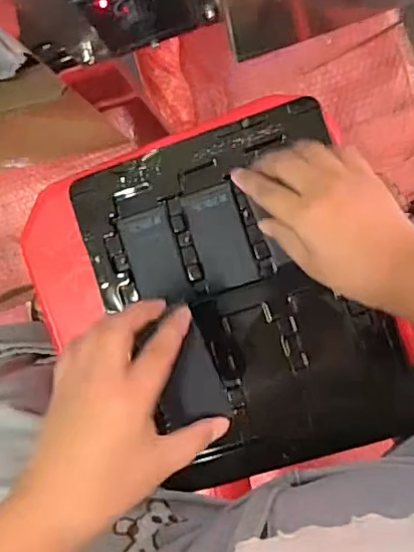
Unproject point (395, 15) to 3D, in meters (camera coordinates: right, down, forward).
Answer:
(0.305, -0.421, 0.945)

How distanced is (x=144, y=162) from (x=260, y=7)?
0.492 ft

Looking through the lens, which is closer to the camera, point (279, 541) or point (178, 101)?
point (279, 541)

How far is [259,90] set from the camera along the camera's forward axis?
0.960 meters

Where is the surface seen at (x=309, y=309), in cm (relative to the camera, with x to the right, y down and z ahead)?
(8.4, 2.7, 48.3)

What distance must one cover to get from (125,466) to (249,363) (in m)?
0.180

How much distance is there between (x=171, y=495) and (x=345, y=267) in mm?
239

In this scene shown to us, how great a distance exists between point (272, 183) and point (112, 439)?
0.203 metres

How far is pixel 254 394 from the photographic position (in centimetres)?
48.0

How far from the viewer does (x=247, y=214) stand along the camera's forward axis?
1.566 ft

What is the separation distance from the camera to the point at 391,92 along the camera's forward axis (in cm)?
95.4

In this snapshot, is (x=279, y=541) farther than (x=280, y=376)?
No

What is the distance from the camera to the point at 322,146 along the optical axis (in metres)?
0.409

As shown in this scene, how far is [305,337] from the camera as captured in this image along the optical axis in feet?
1.587

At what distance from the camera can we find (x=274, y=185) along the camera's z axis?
40.5 centimetres

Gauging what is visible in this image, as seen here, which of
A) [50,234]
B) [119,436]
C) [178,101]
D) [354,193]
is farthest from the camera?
[178,101]

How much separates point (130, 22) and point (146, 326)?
18.3cm

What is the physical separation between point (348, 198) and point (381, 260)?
44mm

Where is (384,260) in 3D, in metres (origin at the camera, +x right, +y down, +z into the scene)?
(0.108, -0.009, 0.360)

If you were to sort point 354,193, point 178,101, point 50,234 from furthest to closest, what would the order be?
point 178,101
point 50,234
point 354,193

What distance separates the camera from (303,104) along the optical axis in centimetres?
46.6

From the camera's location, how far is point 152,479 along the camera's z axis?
338 mm
